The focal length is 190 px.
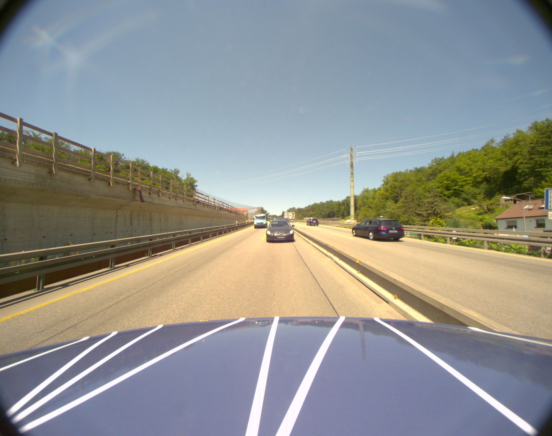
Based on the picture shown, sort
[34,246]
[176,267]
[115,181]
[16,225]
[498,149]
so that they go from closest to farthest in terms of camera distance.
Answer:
[176,267], [16,225], [34,246], [115,181], [498,149]

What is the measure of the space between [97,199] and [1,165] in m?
3.57

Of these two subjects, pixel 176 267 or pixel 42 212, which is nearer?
pixel 176 267

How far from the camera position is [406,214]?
69.5 meters

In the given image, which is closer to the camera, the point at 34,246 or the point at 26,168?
the point at 26,168

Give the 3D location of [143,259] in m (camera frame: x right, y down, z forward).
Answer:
(-6.37, 1.88, 9.25)

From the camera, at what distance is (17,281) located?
4.05m

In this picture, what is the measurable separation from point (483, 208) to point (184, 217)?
7292cm

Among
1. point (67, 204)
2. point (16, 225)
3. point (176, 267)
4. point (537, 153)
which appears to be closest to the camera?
point (176, 267)

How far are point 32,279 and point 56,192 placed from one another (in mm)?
5926

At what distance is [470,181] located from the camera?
67.8 m

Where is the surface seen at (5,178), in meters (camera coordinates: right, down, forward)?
(-9.16, -1.41, 6.53)

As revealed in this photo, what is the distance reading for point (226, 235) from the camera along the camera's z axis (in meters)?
20.3

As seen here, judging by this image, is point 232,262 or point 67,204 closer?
point 232,262

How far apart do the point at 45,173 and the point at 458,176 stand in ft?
319

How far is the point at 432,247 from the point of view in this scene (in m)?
10.5

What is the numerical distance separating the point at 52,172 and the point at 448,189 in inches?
3782

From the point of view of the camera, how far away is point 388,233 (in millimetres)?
10763

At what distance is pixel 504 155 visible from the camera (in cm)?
6366

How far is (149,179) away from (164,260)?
27.2ft

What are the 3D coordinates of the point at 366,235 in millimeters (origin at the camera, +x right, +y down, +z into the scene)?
(6317, 1075, 13660)

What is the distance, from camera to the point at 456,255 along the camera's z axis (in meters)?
8.04

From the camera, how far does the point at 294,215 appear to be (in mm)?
71522
